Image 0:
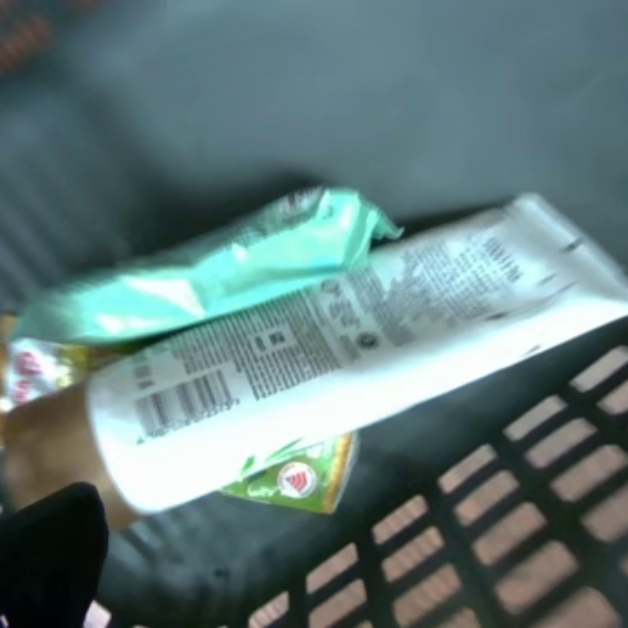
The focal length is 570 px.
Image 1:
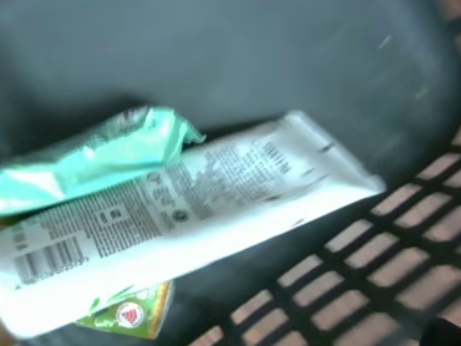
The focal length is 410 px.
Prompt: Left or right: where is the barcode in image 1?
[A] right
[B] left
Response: [B]

